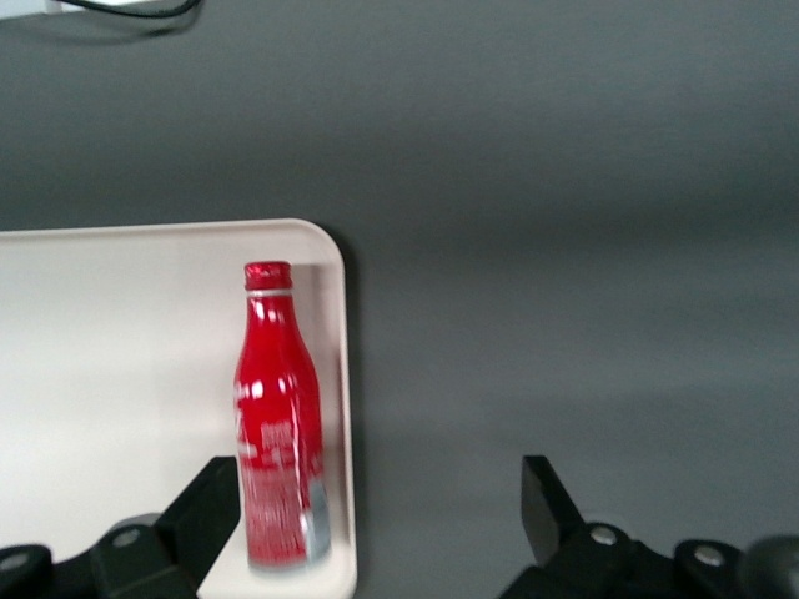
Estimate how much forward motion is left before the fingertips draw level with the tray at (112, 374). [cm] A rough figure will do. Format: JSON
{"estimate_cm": 18}
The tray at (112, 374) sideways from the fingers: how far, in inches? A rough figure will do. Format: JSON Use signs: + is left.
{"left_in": 8}
